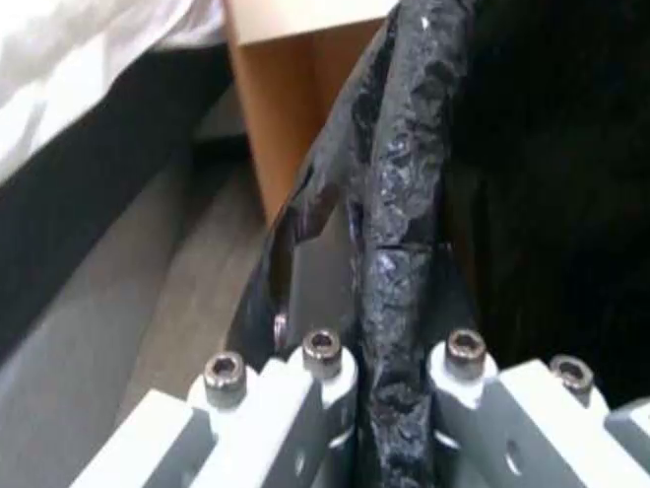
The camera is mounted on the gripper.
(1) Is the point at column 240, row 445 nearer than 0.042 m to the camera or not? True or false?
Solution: False
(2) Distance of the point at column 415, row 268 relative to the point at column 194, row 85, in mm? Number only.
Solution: 642
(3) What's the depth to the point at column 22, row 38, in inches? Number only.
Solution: 14.2
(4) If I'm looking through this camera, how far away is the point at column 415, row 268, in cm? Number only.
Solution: 10.2
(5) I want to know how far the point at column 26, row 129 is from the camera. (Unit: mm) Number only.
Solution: 374
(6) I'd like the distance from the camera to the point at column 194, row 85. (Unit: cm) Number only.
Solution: 68.4
